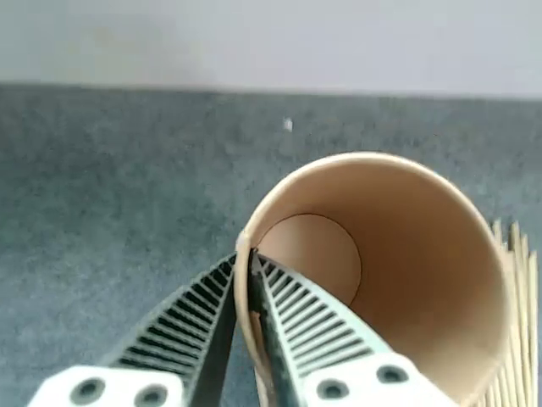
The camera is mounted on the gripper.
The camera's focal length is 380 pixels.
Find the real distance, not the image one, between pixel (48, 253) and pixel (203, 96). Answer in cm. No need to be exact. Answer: around 23 centimetres
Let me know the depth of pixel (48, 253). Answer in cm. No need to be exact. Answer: around 35 centimetres
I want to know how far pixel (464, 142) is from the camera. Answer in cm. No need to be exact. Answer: around 45 centimetres
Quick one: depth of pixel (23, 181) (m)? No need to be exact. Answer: around 0.38 metres
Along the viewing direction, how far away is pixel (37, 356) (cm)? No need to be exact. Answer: around 31 centimetres
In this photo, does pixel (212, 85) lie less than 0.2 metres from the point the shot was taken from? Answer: no
